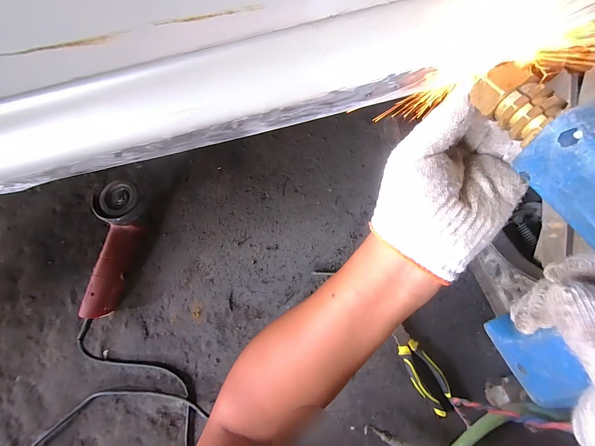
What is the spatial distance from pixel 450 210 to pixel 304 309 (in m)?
0.143

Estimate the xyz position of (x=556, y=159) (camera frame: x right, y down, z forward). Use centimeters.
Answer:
(11.8, -2.9, 11.9)

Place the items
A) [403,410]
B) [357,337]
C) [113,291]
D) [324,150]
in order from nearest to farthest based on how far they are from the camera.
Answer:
[357,337] < [403,410] < [113,291] < [324,150]

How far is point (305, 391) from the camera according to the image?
216mm

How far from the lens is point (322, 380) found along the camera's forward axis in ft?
0.698

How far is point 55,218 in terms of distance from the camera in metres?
0.580

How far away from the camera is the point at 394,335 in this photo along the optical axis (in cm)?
52.6

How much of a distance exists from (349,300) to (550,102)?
0.544 feet

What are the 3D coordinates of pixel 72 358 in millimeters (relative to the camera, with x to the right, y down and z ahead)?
(-473, 285, 549)

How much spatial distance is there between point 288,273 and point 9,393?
625 mm

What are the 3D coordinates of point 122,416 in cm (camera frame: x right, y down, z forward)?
(-33.8, 37.4, 50.4)

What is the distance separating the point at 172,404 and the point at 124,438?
0.328ft

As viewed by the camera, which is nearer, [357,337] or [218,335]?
[357,337]

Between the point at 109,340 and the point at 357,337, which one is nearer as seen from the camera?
the point at 357,337

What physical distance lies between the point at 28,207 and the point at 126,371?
0.442 m

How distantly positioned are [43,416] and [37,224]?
404 mm

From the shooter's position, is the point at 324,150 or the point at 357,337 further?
the point at 324,150

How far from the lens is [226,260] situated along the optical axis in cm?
59.3

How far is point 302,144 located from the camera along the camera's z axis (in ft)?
2.252

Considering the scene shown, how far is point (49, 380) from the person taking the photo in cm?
54.8

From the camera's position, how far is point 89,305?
1.703 ft

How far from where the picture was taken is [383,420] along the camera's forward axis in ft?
1.627

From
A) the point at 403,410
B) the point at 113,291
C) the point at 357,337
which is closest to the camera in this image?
the point at 357,337
